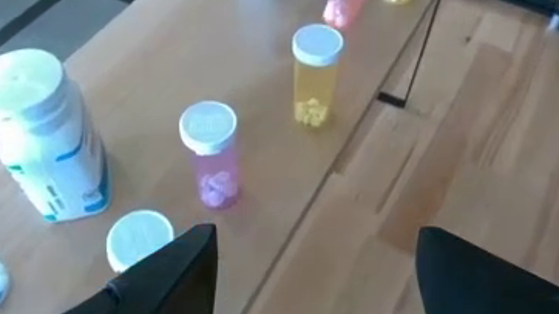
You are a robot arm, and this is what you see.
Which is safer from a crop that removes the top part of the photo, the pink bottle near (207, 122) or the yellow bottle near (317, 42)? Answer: The pink bottle.
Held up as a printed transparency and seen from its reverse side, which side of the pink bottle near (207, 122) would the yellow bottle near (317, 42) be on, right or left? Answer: Left.
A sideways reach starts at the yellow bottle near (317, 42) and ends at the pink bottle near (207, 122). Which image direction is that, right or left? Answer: Left.
